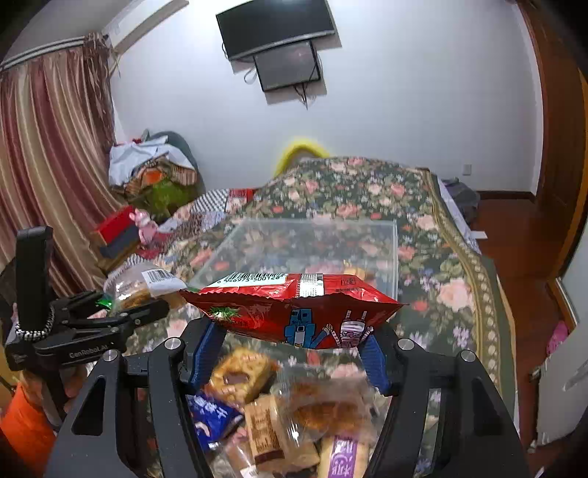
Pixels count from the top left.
### Distance of point (x=456, y=107) relative to the floral cloth at (x=459, y=265)?
The distance is about 151.5 cm.

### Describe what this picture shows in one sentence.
A black gripper holds a red snack packet above a bed with a floral cover, a clear plastic bin and several other packaged snacks, in a room with striped curtains.

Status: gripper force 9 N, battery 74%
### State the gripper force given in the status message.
9 N

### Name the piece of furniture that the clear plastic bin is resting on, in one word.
Bed

### How far is it from point (x=232, y=96) over to the blue packet at (x=210, y=412)?
roughly 172.2 cm

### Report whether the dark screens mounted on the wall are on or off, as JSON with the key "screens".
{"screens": "off"}

